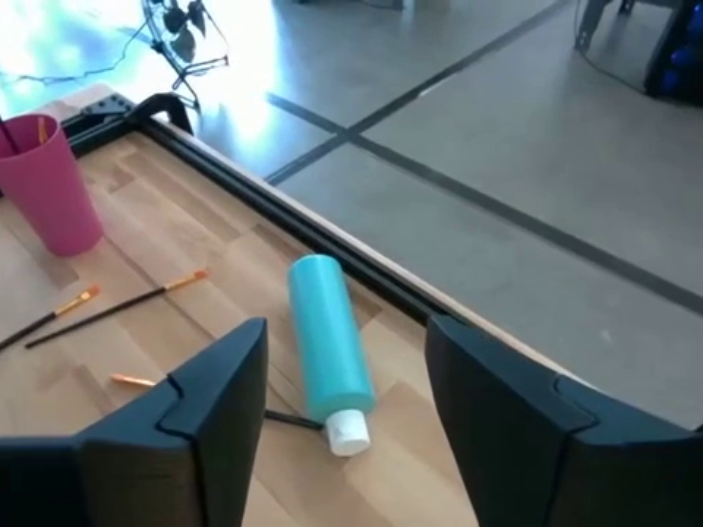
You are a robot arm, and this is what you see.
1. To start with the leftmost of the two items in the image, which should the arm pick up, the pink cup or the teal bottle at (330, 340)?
the pink cup
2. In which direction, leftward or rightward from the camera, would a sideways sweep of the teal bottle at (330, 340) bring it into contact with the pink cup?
leftward
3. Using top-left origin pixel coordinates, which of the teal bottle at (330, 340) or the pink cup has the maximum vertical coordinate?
the teal bottle
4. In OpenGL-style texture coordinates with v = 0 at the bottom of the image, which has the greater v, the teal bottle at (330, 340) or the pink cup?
the pink cup
